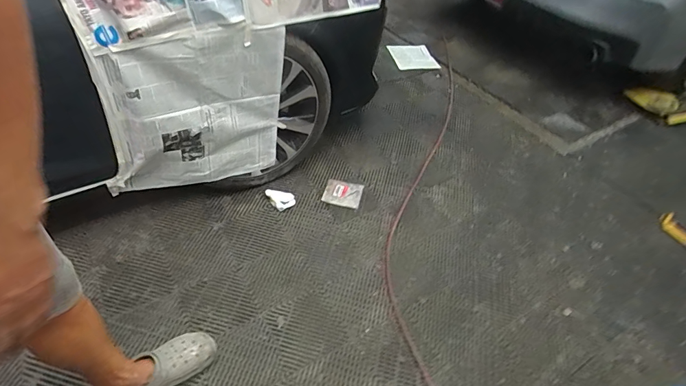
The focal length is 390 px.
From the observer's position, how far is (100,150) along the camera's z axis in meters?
1.13

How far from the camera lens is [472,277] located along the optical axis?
53.37 inches

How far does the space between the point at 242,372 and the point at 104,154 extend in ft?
2.46

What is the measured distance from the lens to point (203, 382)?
103.6cm

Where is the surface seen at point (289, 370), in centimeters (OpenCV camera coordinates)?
(-14.8, 49.4, 107.1)

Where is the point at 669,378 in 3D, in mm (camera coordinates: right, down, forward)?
(944, 537, 1113)

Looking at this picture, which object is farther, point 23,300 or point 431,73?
point 431,73

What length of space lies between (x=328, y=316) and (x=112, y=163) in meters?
0.81

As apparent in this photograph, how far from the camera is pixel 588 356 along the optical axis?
1.15m

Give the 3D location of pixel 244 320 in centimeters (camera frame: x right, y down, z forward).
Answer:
(-30.1, 38.9, 117.4)

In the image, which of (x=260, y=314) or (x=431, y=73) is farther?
(x=431, y=73)

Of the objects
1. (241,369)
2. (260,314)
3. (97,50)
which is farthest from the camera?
(260,314)

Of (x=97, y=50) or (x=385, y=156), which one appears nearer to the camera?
(x=97, y=50)

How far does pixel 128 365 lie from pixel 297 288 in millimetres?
511

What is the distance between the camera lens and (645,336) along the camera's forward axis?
122.0cm

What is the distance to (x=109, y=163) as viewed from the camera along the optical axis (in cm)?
116.1

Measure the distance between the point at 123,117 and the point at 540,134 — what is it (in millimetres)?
1990

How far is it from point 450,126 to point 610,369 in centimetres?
124.9

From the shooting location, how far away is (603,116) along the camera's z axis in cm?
210.2

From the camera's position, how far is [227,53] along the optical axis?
112.4cm

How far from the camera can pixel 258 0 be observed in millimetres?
1076

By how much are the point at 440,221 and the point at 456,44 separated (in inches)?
66.49

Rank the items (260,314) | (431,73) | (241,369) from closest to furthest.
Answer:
(241,369), (260,314), (431,73)
